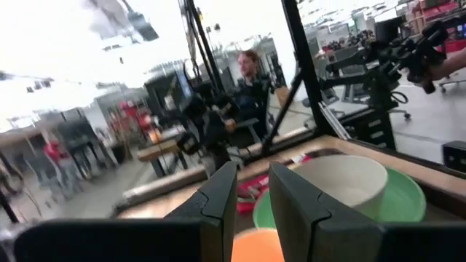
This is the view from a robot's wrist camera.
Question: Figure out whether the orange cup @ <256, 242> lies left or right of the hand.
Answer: The orange cup @ <256, 242>? right.

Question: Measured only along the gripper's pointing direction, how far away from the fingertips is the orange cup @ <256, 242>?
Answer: Close to 124 mm.

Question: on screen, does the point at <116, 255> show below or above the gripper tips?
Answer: In the photo, the point at <116, 255> is below the gripper tips.

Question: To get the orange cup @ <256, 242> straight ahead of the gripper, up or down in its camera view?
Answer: Move the hand down.

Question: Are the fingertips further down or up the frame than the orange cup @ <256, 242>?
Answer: In the frame, the fingertips appear further up.

